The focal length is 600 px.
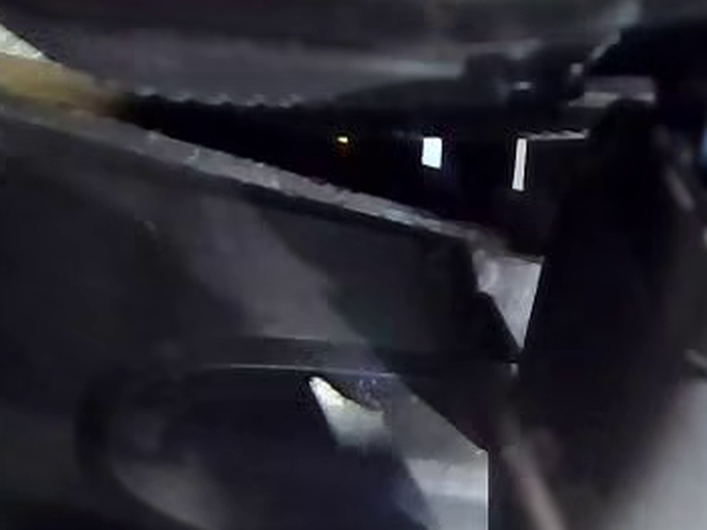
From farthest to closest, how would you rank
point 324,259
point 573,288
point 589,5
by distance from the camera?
point 324,259
point 573,288
point 589,5

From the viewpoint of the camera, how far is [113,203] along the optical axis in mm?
113

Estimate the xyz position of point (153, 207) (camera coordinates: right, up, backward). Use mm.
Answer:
(-35, 10, -112)

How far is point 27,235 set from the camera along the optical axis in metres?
0.14

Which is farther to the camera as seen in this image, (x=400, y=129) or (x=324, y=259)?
(x=324, y=259)

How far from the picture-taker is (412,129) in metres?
0.08

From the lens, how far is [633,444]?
6.5cm

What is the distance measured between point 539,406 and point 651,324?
0.094 feet

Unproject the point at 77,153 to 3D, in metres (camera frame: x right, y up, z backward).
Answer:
(-0.047, 0.019, -0.110)

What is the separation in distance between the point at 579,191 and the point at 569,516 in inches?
1.74

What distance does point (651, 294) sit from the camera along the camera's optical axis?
0.199ft

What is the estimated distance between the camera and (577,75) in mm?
68

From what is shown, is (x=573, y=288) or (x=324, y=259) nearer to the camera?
(x=573, y=288)

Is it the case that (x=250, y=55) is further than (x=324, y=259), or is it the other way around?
(x=324, y=259)

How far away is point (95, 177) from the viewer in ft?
0.36

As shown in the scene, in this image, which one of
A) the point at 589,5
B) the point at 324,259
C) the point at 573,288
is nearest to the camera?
the point at 589,5

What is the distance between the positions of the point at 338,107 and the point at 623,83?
1.34 inches

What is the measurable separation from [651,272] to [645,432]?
0.060 feet

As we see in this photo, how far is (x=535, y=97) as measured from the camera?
0.07 m

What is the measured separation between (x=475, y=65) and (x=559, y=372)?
4.6 centimetres

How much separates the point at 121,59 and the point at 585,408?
65 mm

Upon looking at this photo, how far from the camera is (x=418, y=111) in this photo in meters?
0.07

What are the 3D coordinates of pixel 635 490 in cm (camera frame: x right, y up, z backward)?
(3.3, -2.7, -6.7)
